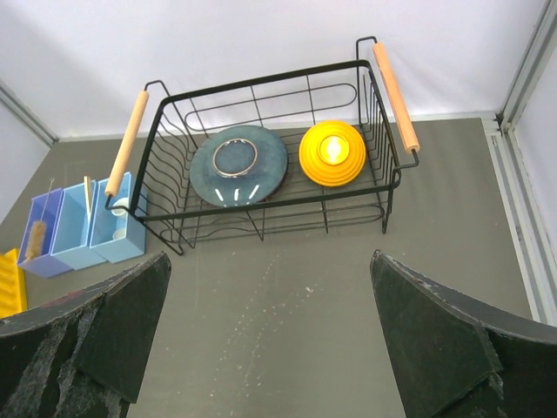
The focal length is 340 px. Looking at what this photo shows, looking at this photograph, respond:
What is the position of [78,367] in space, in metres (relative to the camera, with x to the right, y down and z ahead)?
(-0.048, 0.037, 0.080)

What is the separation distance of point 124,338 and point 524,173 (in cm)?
73.0

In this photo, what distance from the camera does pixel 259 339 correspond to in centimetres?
54.6

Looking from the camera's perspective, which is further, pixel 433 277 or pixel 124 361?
pixel 433 277

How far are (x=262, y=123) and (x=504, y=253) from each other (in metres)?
0.540

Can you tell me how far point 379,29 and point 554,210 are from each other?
0.426 meters

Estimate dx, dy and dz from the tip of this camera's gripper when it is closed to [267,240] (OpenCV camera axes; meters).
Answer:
(-0.017, 0.034, 0.495)

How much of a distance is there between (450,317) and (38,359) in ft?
0.297

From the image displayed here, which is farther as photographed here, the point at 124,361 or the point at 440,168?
the point at 440,168

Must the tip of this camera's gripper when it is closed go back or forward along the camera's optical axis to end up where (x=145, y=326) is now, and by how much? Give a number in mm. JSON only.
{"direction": "back", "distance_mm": 28}

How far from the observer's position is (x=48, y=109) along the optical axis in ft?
2.998

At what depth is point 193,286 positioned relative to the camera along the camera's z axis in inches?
24.52

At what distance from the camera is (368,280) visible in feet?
1.842

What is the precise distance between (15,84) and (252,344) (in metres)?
0.885

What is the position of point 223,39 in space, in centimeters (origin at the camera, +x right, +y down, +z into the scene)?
(-10.9, -34.2, 67.3)

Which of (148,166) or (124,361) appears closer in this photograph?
(124,361)

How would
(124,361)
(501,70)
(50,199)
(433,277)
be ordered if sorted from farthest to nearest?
1. (50,199)
2. (501,70)
3. (433,277)
4. (124,361)

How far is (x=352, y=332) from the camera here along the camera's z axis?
522 mm

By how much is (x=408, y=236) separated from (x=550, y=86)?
0.340 m

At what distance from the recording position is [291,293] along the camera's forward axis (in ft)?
1.894

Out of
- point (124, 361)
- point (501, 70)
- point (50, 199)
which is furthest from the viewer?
point (50, 199)

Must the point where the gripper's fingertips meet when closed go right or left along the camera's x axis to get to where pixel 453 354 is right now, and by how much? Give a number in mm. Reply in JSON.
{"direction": "right", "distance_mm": 46}

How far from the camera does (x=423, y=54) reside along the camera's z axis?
2.109 ft

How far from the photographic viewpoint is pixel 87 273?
0.688 metres

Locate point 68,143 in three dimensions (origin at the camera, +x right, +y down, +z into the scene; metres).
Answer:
(-0.598, -0.195, 0.962)

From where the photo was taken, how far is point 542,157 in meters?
0.582

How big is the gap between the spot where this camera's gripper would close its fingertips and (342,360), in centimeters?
41.8
